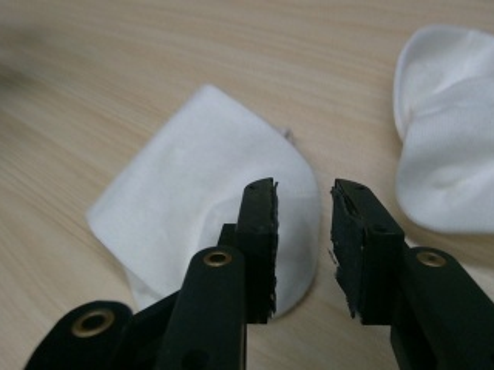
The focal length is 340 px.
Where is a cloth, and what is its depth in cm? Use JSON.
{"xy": [164, 207], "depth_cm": 14.7}
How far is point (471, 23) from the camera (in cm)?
17.8
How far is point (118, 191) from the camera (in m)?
0.155
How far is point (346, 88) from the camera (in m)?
0.171
